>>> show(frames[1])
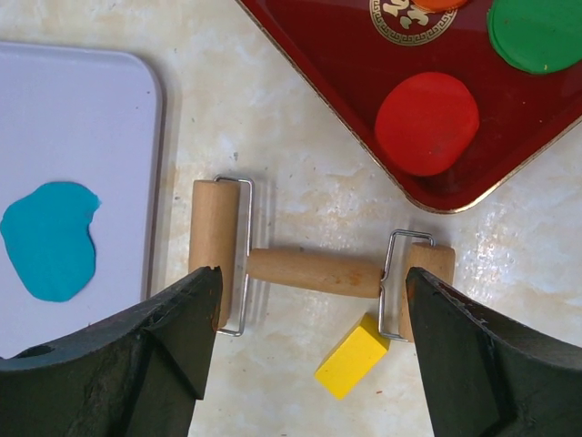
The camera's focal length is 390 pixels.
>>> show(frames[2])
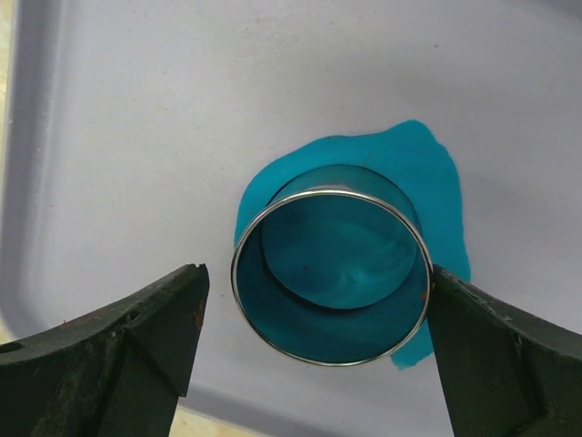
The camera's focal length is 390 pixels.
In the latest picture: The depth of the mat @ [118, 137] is 167 mm.
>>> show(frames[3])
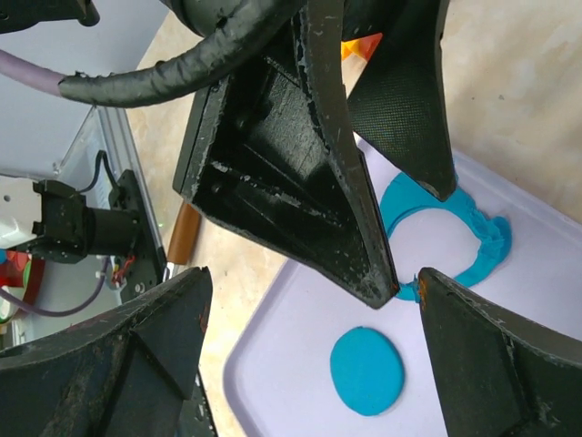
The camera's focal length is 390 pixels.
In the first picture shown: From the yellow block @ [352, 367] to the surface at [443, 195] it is 126 mm.
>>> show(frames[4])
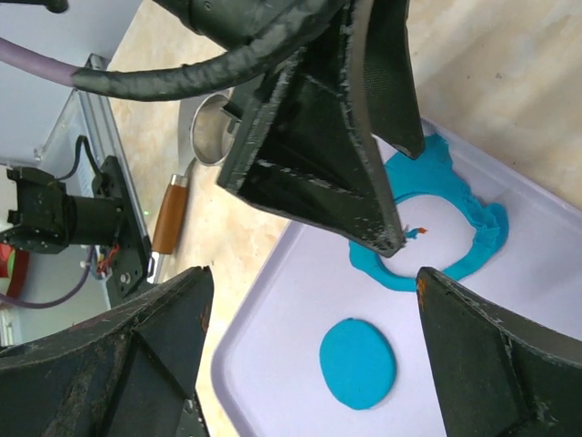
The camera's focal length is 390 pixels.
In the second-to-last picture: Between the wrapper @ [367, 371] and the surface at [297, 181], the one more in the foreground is the surface at [297, 181].
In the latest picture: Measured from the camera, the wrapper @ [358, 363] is 281 mm away.
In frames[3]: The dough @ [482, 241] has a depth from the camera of 239 mm.
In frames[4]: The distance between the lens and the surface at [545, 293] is 207 mm.
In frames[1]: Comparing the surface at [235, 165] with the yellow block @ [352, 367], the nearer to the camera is the yellow block @ [352, 367].
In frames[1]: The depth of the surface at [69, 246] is 348 mm.
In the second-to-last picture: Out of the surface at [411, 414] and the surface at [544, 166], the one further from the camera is the surface at [411, 414].
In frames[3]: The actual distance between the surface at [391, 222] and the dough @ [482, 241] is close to 70 mm.
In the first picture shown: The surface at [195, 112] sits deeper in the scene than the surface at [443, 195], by 58 mm.
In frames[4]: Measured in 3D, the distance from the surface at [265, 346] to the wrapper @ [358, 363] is 100 mm.
